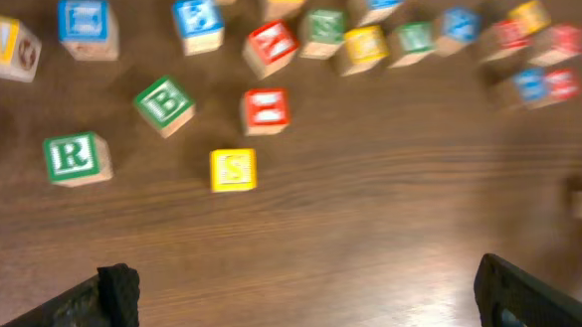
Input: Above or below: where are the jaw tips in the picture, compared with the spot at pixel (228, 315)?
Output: above
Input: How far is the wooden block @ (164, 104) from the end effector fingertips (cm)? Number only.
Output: 18.7
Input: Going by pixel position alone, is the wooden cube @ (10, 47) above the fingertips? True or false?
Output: true
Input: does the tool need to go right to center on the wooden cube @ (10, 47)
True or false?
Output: false
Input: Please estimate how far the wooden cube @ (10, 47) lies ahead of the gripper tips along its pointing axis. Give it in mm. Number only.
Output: 155
